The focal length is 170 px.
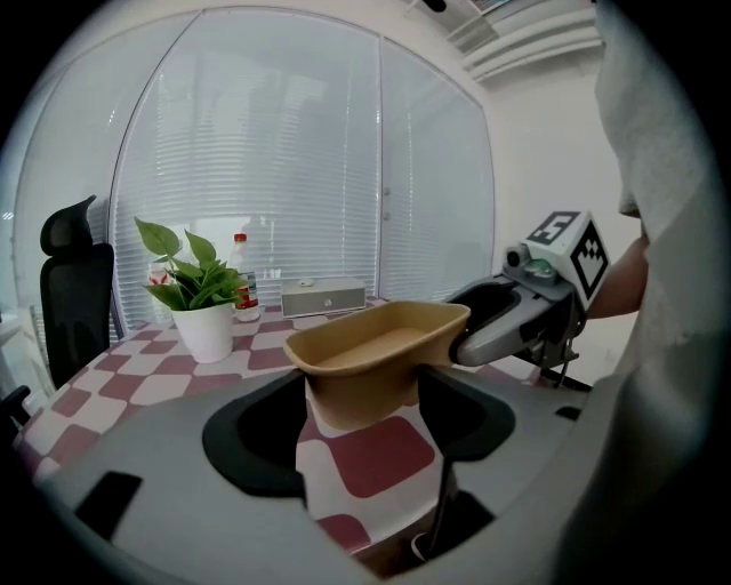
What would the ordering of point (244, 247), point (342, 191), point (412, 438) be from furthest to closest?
point (342, 191)
point (244, 247)
point (412, 438)

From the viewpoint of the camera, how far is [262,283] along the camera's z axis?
0.56 meters

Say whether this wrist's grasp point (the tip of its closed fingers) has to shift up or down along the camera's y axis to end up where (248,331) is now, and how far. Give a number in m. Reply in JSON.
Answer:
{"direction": "down", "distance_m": 0.042}

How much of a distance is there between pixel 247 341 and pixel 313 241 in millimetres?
424

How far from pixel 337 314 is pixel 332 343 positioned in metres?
0.33

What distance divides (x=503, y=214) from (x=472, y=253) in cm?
59.1

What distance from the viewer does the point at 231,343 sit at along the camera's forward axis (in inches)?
10.22

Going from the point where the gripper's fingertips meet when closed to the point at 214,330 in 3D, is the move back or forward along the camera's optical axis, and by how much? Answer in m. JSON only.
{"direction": "forward", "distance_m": 0.105}

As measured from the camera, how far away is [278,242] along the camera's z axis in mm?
560

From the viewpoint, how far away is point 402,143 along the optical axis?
69.6 cm

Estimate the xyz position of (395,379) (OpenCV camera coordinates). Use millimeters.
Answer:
(19, 53, 94)

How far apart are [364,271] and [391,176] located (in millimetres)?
460

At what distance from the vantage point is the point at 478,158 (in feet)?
3.22

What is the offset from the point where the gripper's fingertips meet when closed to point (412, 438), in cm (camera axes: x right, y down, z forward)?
(4.1, 9.5, 2.8)

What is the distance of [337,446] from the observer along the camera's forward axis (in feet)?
0.43

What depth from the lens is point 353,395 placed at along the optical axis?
3.37 inches

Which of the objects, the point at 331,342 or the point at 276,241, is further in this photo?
the point at 276,241

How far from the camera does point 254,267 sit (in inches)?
21.17

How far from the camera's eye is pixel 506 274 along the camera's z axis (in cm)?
16.8

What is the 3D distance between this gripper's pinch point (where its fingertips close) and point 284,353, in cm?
22.8

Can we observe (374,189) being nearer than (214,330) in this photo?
No

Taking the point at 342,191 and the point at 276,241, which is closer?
the point at 276,241

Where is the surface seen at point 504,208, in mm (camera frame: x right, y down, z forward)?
(1218, -704, 1172)

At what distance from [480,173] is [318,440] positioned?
1.64m

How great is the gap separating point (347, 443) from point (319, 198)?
689 mm

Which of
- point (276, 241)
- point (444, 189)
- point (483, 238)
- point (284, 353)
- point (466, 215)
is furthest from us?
point (483, 238)

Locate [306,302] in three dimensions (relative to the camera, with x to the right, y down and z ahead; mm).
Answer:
(-152, 33, 448)
